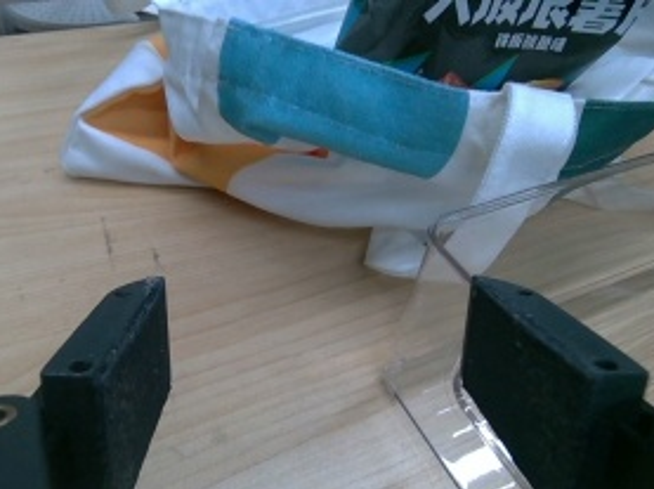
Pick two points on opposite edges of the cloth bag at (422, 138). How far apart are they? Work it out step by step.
Actual size ≈ 27.2 cm
Edges: (67, 138), (641, 138)
Size in pixels = 641 - 67 = 574 px
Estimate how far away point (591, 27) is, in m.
0.229
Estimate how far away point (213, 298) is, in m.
0.238
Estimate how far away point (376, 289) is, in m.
0.246
